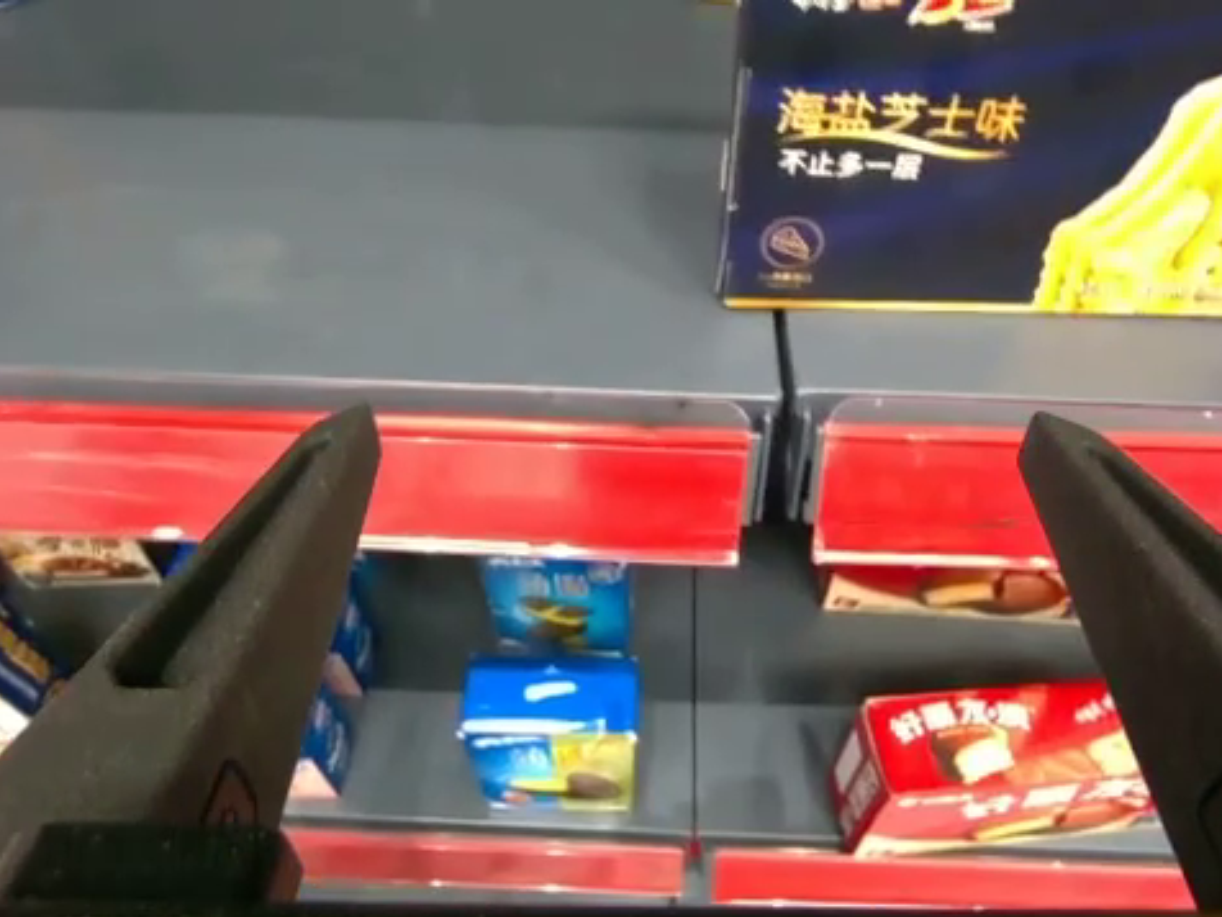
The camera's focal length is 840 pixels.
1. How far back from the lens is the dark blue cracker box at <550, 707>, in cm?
Roughly 46 centimeters from the viewpoint.
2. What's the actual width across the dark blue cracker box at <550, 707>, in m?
Best guess: 0.09 meters.
